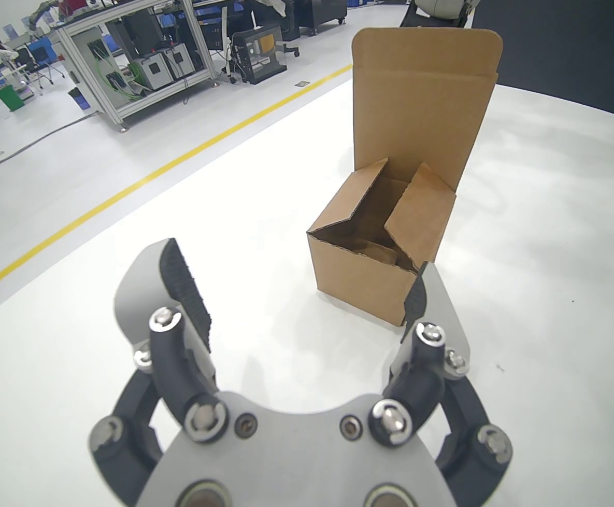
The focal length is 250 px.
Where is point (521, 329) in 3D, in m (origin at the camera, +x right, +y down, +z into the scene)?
(0.169, 0.060, 0.191)

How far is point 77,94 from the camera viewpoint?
2891 mm

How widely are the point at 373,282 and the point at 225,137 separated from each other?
81.85 inches

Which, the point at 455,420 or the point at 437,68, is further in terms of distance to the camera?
the point at 437,68

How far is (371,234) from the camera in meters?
0.239

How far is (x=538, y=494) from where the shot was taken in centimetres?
12.8

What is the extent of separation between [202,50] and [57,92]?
14.067 ft

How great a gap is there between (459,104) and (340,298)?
16.6cm

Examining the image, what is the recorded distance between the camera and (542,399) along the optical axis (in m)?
0.160

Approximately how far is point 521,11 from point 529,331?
3.461 feet

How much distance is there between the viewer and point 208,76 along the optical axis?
260.7cm

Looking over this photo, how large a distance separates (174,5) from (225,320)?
11.818 feet

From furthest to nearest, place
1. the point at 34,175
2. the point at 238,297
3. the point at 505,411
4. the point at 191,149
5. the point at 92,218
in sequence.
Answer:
the point at 34,175 → the point at 191,149 → the point at 92,218 → the point at 238,297 → the point at 505,411

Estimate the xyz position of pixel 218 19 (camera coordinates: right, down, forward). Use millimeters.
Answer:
(-934, -2470, 2440)

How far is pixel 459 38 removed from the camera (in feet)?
0.396

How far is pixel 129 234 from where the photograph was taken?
0.342 meters

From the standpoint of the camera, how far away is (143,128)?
2300 millimetres

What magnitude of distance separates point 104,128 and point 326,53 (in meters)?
2.669

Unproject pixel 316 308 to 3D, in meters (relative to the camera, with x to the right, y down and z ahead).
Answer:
(0.009, 0.051, 0.231)

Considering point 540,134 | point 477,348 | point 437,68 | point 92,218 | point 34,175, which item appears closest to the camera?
point 437,68

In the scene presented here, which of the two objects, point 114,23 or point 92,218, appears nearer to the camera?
point 92,218

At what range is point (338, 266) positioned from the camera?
0.193 m

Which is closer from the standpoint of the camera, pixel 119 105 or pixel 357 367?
pixel 357 367
